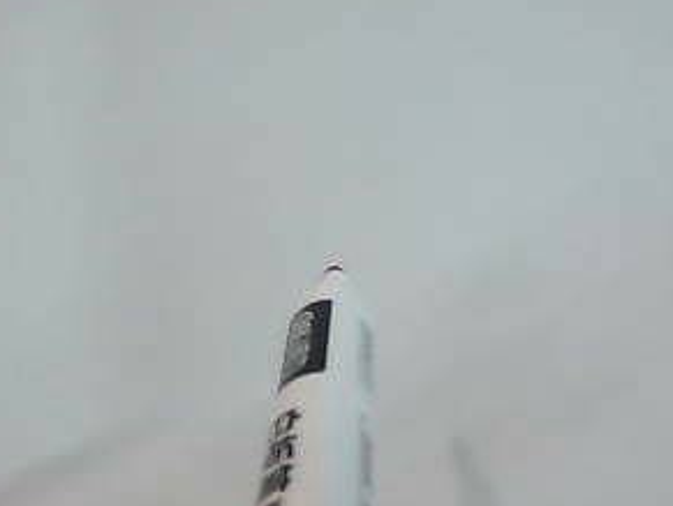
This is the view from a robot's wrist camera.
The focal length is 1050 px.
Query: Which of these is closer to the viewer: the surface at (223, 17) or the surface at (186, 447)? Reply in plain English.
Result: The nearer one is the surface at (223, 17).
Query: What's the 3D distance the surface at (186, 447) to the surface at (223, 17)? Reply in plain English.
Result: approx 182 mm
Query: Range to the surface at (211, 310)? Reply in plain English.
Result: Roughly 407 mm from the viewpoint.
